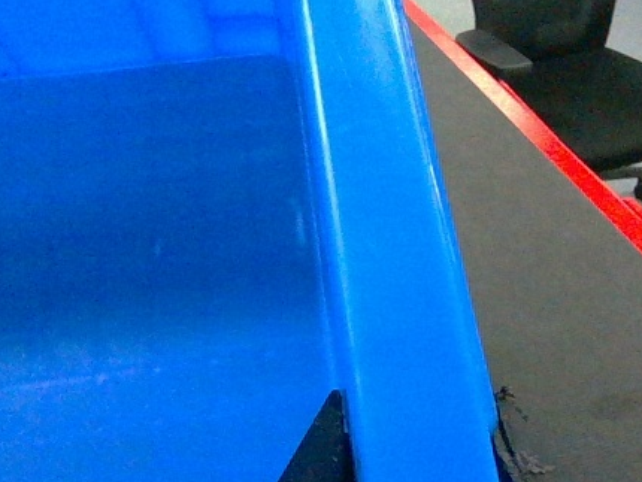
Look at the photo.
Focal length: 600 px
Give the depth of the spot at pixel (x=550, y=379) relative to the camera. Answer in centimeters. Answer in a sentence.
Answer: I'd say 39.7 cm.
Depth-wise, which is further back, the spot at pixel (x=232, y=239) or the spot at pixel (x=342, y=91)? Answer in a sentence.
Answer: I think the spot at pixel (x=232, y=239).
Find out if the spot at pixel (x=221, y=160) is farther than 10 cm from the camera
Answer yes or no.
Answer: Yes.
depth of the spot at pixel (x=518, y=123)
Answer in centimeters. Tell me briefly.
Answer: About 70.2 cm from the camera.
